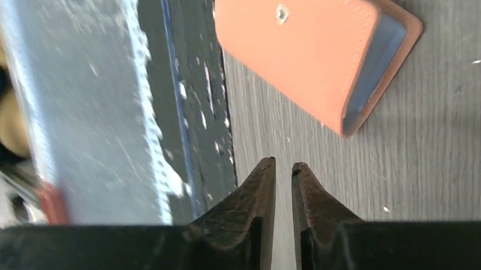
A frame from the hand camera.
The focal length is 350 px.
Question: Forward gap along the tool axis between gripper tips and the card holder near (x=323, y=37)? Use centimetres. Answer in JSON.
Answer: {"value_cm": 5.5}

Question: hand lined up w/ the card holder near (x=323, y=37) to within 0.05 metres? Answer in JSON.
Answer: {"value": true}

